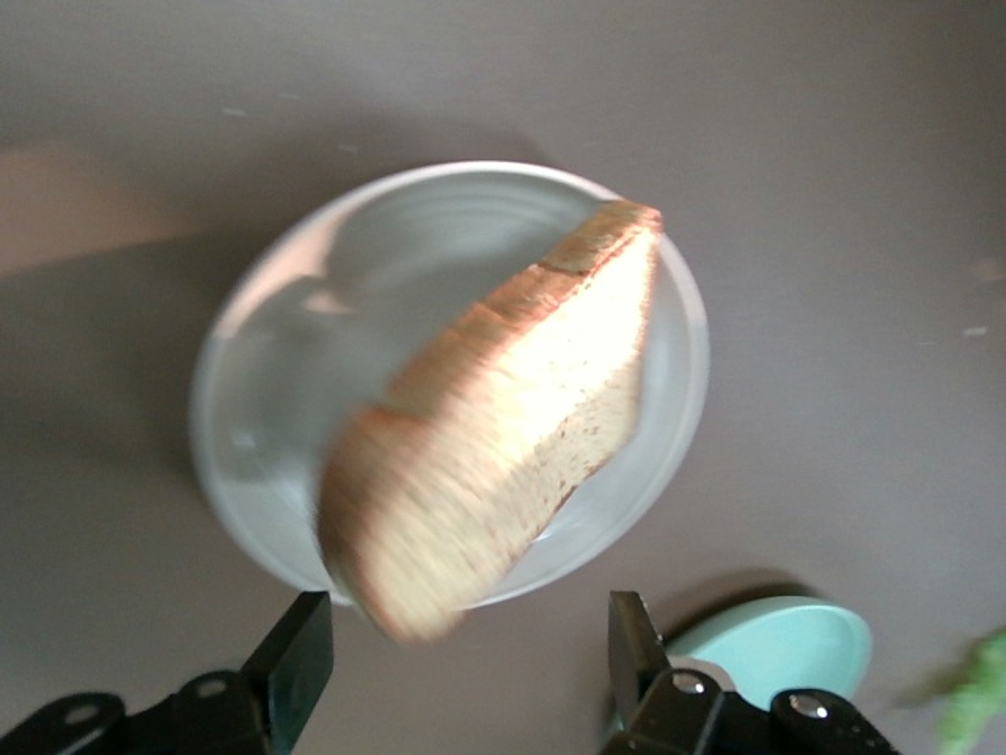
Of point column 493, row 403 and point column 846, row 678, point column 846, row 678 is lower.
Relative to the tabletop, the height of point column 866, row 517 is 0.0 centimetres.
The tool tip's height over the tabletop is 11.4 centimetres.
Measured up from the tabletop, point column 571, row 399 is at 8.3 centimetres.
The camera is 22.4 centimetres above the tabletop.
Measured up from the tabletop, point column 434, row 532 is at 10.2 centimetres.
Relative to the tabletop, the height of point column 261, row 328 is 1.7 centimetres.
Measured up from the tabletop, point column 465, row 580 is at 10.3 centimetres.
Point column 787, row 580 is 0.0 centimetres above the tabletop.
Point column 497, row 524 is 9.9 centimetres above the tabletop.
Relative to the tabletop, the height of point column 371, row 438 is 8.7 centimetres.
